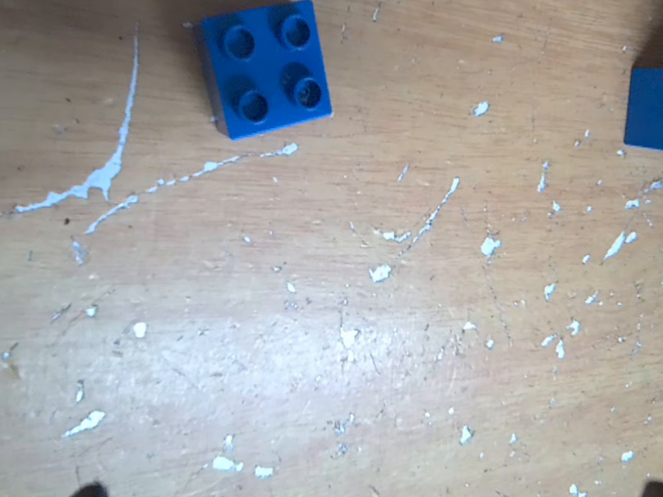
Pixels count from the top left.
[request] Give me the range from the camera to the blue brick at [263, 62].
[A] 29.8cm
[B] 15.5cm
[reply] [B]
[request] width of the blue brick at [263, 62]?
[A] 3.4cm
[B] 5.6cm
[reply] [A]
